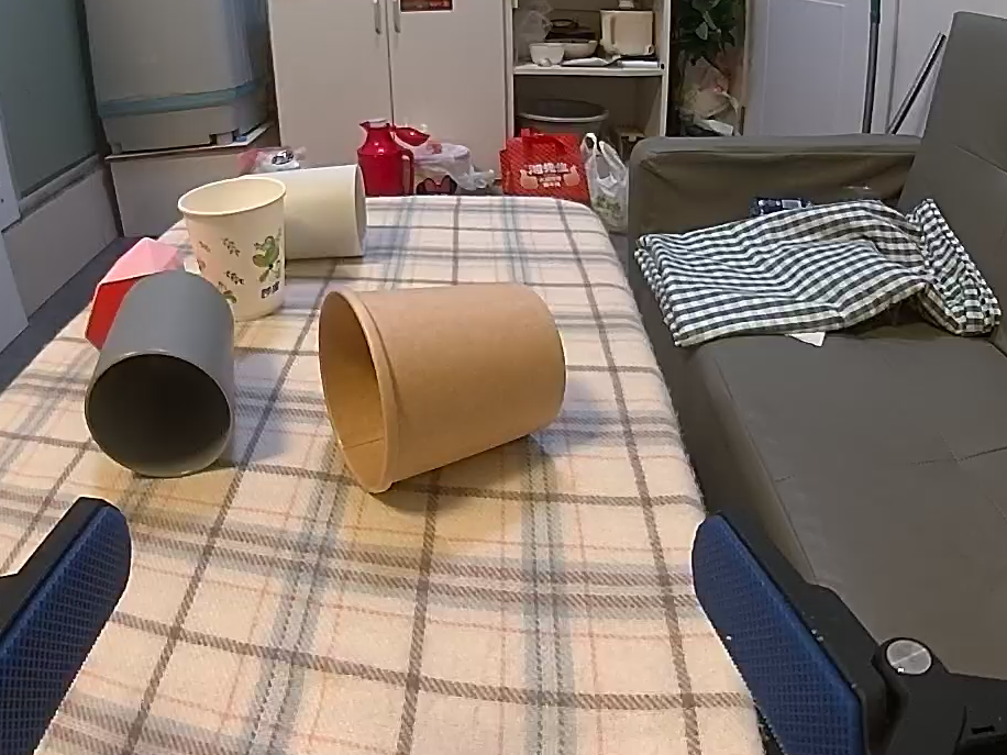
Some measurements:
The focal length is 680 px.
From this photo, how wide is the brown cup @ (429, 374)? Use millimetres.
About 73 mm

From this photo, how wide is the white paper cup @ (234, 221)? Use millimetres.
About 60 mm

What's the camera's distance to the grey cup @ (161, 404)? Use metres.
About 0.345 m

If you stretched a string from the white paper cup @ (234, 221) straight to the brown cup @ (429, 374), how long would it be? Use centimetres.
About 20.0 cm

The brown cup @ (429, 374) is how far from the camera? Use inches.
About 10.3 in

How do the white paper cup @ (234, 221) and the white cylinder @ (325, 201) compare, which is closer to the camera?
The white paper cup

